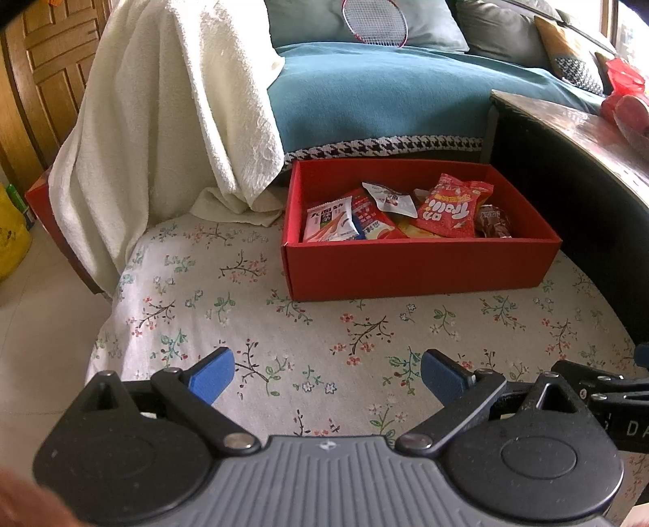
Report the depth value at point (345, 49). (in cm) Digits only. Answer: 57.8
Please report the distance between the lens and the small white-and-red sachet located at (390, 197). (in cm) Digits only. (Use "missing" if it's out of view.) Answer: 34.2
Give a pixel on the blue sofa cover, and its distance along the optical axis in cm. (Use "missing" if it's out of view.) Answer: (365, 101), 33.6 cm
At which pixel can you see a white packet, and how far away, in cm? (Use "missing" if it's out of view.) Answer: (331, 219), 32.2 cm
